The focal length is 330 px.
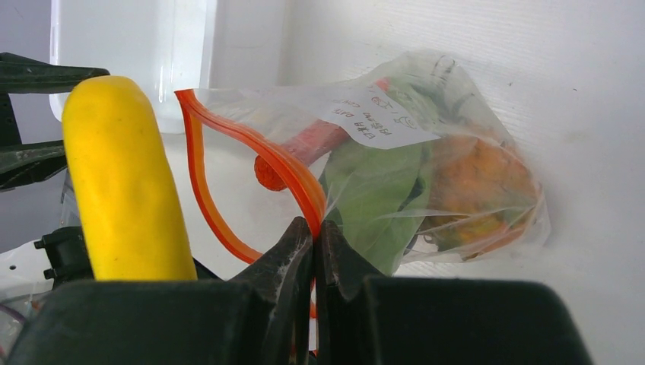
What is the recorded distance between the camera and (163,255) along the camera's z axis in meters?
0.12

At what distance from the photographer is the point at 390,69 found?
358 millimetres

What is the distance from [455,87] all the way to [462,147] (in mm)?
62

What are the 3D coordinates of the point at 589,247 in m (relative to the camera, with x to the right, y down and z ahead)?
(0.232, 0.062, 0.285)

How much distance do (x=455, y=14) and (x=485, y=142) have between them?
0.13 metres

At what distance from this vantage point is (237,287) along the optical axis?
1.54 inches

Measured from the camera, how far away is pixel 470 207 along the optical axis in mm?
313

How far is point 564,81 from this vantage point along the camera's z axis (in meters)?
0.29

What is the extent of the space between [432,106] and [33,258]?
55.2 cm

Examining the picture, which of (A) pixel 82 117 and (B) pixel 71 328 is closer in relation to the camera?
(B) pixel 71 328

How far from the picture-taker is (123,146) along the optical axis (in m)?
0.13

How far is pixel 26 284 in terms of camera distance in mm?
424

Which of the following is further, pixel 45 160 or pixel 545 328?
pixel 45 160

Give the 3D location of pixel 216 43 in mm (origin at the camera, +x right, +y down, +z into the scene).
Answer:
(-103, -128, 313)

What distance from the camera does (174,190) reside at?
13.2 cm

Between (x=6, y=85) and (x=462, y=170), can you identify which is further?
(x=462, y=170)

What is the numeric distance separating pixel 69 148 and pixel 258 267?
97 millimetres
